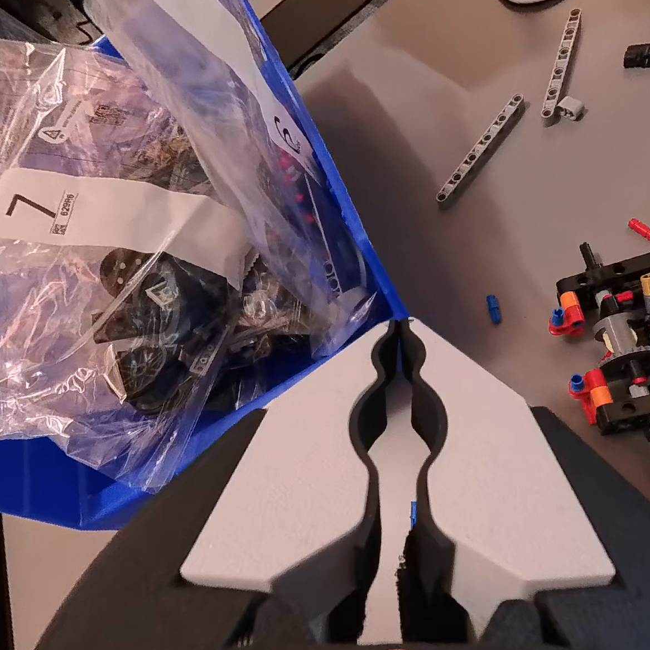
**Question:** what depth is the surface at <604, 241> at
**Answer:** 22.2 centimeters

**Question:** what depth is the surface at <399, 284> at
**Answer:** 27.7 centimeters

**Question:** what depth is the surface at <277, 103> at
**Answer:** 23.3 centimeters

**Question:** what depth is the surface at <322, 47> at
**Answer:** 42.7 centimeters

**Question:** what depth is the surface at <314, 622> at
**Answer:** 7.0 centimeters

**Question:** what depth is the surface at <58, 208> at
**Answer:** 25.3 centimeters

